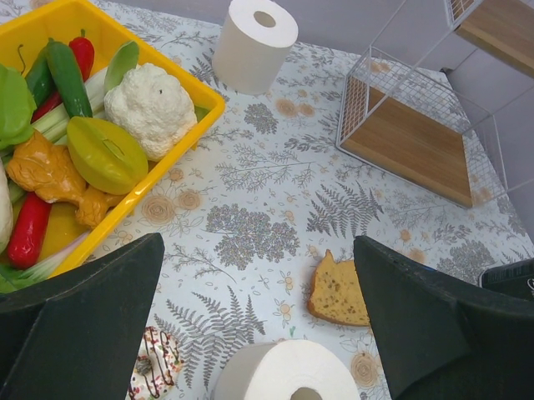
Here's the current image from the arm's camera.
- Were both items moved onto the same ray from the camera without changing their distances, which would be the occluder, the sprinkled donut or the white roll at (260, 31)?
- the sprinkled donut
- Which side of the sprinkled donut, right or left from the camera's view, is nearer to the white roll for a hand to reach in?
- right
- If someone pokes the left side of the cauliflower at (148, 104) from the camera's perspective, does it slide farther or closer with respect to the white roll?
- closer
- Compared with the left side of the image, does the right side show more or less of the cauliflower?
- less
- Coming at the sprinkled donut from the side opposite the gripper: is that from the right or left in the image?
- left
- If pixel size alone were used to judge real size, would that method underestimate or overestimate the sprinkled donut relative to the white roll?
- overestimate
